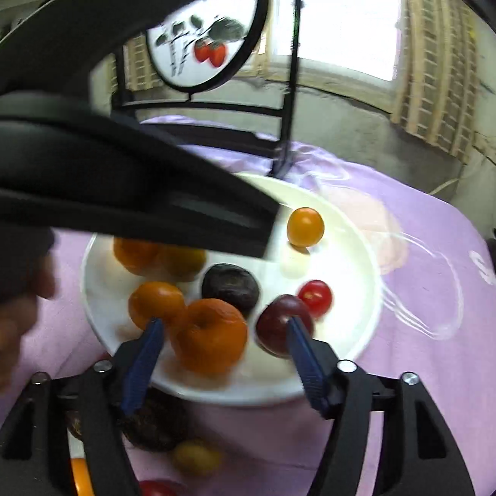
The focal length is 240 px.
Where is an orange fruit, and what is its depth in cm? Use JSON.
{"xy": [208, 334], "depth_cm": 12.0}
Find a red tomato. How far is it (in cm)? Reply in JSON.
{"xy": [316, 295], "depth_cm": 15.6}
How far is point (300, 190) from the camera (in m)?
0.261
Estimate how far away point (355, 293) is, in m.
0.173
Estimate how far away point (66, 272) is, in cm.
20.1
